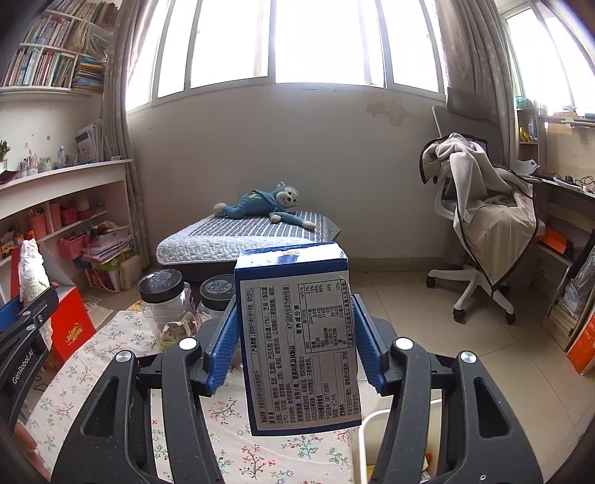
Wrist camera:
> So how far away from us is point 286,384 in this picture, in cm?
~9.2 centimeters
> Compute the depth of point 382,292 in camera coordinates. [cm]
~109.4 centimeters
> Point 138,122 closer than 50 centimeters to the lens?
no
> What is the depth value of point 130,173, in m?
~1.069 meters
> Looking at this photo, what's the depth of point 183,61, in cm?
~94.1 centimeters
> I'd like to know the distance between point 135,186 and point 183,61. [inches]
~33.0 inches
